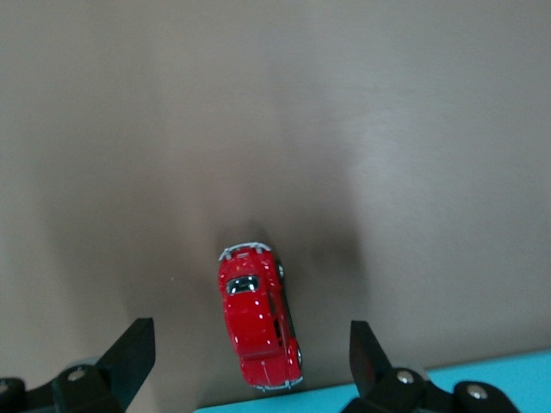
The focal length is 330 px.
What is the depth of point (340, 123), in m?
0.236
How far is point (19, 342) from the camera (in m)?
0.304
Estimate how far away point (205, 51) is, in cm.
24.4
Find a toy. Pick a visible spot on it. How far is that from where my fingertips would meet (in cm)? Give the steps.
Where the fingertips would meet: at (255, 329), depth: about 16.4 cm
Toy: at (251, 275), depth: about 23.0 cm
Ahead = object depth - fingertip depth = 23.0 - 16.4 = 6.6 cm
Right of the fingertips: about -0.7 cm
Down from the fingertips: about -1.3 cm
Total distance = sqrt(ahead^2 + right^2 + down^2) = sqrt(6.6^2 + (-0.7)^2 + (-1.3)^2) = 6.8 cm
